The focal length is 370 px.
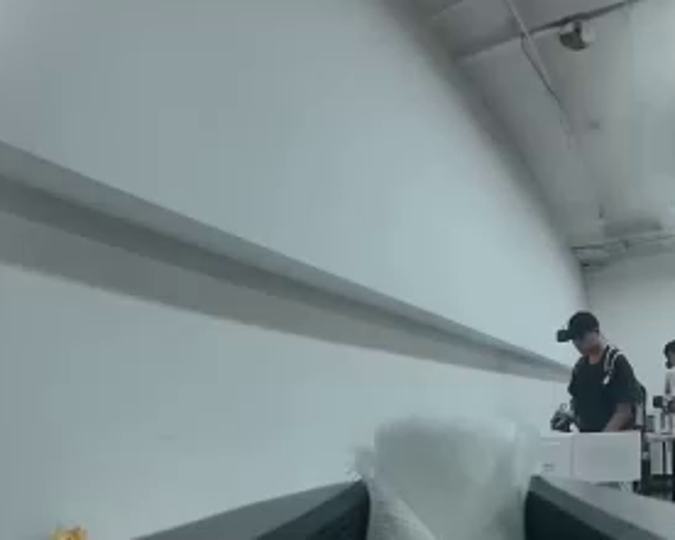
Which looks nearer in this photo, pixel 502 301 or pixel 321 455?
pixel 321 455

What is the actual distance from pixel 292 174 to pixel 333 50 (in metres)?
0.53

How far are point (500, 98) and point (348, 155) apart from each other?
1709mm

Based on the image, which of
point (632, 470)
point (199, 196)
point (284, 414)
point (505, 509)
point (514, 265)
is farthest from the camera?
point (514, 265)

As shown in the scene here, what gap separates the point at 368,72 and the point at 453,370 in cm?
137.6

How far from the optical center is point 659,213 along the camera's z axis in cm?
305.8

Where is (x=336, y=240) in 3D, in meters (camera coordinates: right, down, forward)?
(-0.005, -0.081, 1.033)

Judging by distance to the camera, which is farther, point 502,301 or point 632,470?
point 502,301

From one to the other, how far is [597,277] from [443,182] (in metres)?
3.78

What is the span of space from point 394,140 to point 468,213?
0.61 m

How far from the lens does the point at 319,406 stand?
108.9 cm

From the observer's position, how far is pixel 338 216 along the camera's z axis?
1.06 m

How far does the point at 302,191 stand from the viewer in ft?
3.19

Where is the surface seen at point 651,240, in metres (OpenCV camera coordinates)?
(3.668, -0.437, 3.362)

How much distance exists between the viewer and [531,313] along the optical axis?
7.384 ft

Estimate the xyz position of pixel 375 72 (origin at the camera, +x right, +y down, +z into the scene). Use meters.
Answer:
(0.116, -0.754, 1.331)

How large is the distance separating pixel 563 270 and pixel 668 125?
1.75 m

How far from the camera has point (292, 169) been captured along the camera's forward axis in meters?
0.96

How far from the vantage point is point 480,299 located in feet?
5.45

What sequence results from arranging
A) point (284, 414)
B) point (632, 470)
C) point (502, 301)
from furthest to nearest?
point (502, 301), point (632, 470), point (284, 414)

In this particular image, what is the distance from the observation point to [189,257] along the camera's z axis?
2.974 ft

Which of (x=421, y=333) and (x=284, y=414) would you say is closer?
(x=284, y=414)

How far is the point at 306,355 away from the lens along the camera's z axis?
1100mm
